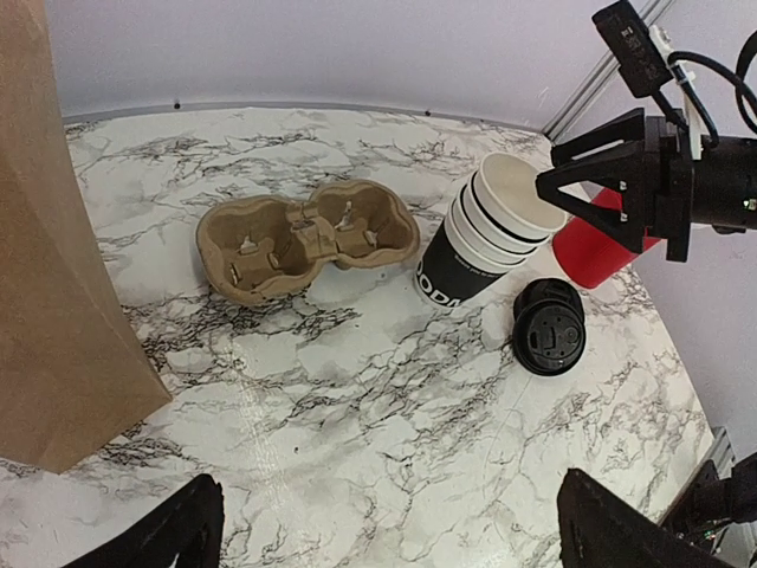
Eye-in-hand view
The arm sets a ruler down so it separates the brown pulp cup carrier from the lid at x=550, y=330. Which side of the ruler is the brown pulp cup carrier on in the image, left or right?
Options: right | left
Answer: left
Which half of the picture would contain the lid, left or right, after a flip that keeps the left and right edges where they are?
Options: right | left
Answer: right
